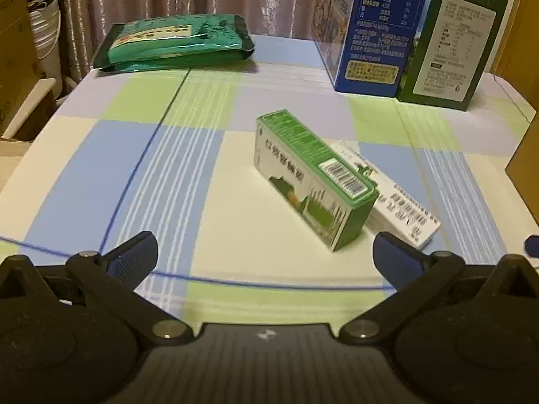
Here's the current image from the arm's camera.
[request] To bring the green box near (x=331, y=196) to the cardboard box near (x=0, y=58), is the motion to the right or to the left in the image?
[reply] left
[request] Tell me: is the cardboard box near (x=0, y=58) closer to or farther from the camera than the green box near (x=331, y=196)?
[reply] farther
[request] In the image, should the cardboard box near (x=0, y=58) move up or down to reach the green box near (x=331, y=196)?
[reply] down
